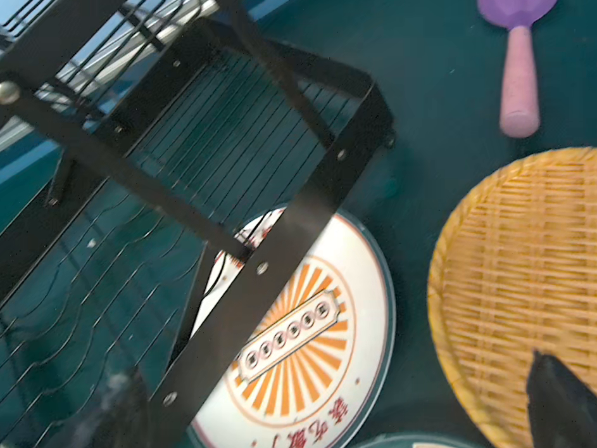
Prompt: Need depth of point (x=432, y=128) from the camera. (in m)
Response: 0.347 meters

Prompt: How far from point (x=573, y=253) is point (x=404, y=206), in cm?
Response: 11.8 centimeters

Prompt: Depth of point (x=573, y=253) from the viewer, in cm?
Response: 25.8 centimeters

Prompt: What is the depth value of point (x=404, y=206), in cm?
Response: 33.5 centimeters

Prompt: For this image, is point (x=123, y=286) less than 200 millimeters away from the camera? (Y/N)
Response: N

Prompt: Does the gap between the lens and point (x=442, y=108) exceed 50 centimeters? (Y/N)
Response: N

